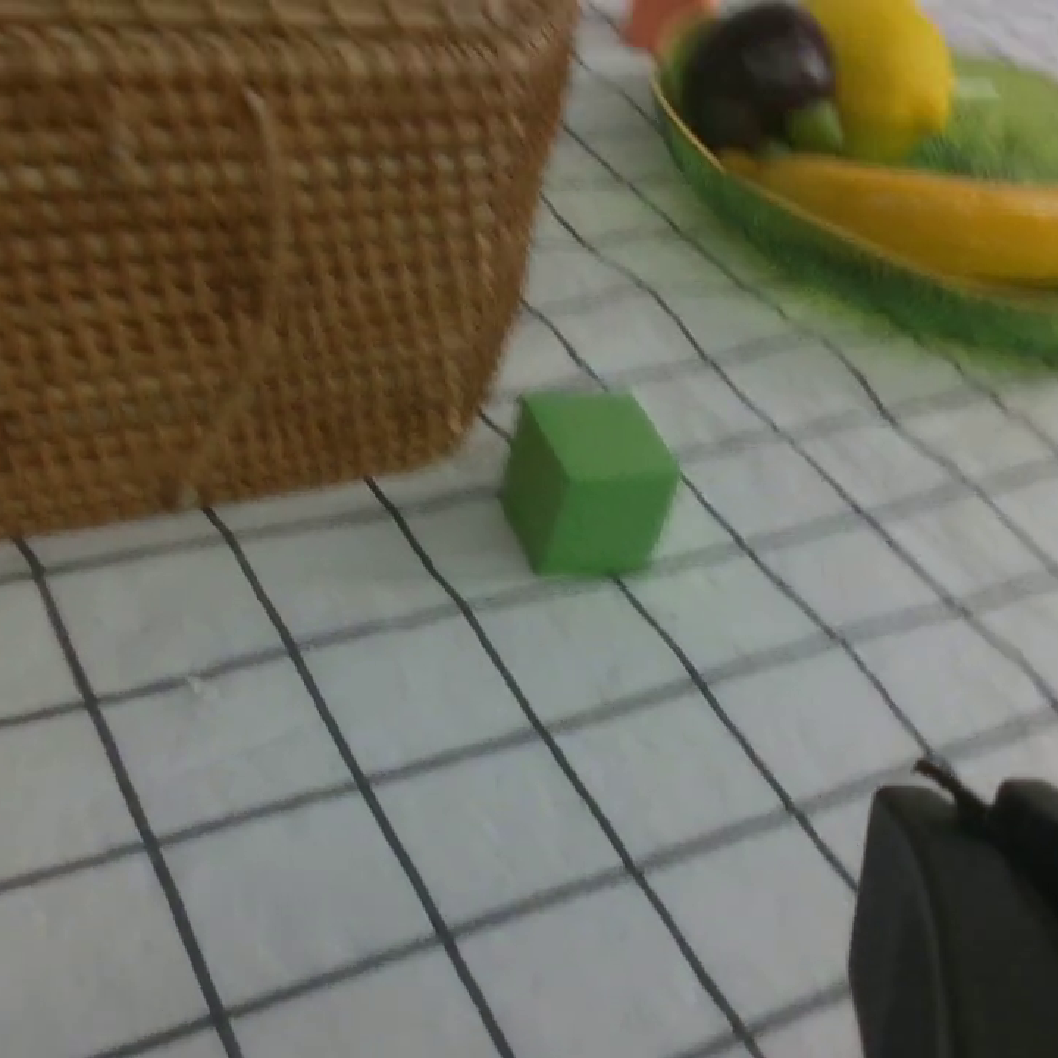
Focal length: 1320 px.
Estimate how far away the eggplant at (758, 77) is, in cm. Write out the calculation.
Physical span ≈ 6.1 cm
Edges: (681, 79), (834, 76)
Span in the image = sqrt((834 - 681)^2 + (79 - 76)^2) = 153 px
Depth = focal length * physical span / span in the image = 1320 * 6.1 / 153 = 52.6 cm
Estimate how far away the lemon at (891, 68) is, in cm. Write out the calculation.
Physical span ≈ 5.0 cm
Edges: (836, 84), (949, 53)
Span in the image = sqrt((949 - 836)^2 + (84 - 53)^2) = 117 px
Depth = focal length * physical span / span in the image = 1320 * 5.0 / 117 = 56.4 cm
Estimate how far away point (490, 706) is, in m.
0.314
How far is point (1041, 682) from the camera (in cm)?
36.5
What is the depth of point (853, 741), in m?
0.332
